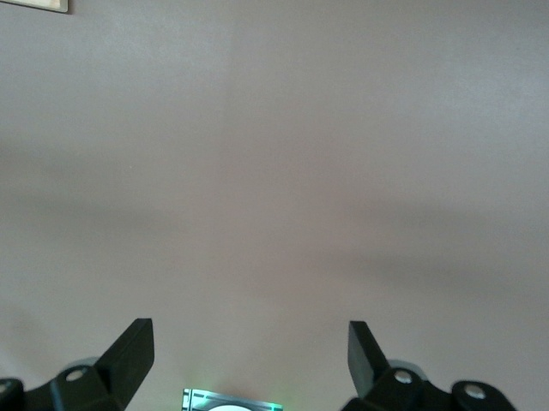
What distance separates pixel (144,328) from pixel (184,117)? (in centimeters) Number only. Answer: 41.5
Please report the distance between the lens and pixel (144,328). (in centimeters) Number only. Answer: 13.9
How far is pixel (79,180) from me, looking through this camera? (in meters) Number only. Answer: 0.539
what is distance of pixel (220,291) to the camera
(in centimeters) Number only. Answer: 58.2
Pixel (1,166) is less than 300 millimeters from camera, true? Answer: Nope.
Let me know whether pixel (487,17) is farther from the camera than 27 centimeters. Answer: Yep.
